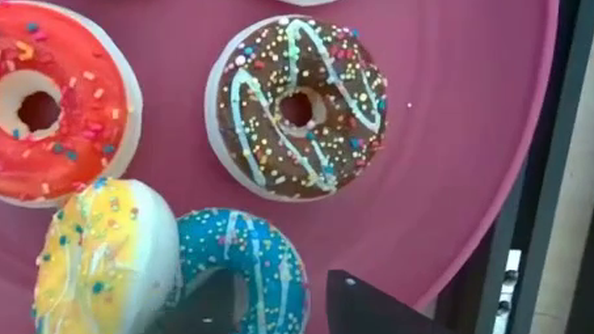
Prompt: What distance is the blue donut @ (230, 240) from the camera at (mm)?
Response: approx. 104 millimetres

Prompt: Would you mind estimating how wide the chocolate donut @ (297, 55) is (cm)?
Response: approx. 4.7 centimetres

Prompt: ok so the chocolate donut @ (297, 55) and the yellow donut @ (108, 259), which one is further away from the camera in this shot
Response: the chocolate donut

